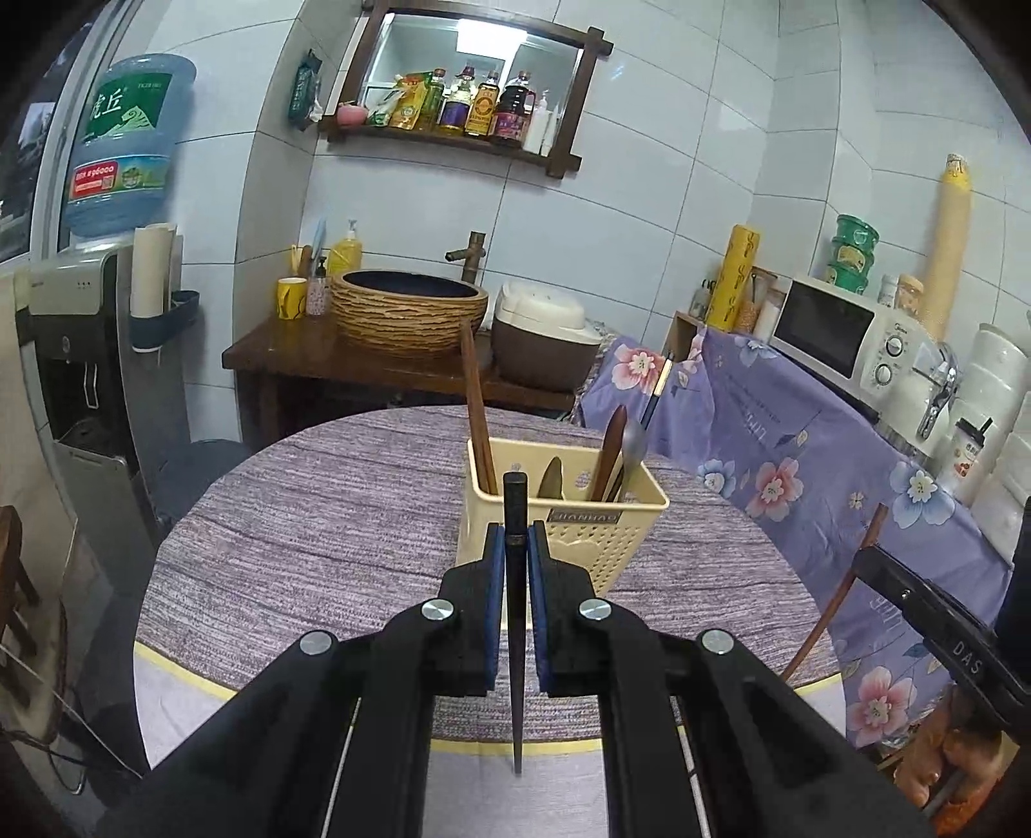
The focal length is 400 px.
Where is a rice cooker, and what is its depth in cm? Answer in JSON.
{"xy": [546, 344], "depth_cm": 75.6}
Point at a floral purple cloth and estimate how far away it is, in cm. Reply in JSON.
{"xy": [742, 417], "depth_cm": 93.2}
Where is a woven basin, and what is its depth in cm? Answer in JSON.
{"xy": [399, 312], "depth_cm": 73.1}
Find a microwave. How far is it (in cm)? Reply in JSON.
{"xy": [839, 321], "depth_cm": 72.1}
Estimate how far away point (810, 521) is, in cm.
64.6
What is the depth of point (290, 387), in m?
0.82
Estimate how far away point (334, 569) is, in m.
0.32
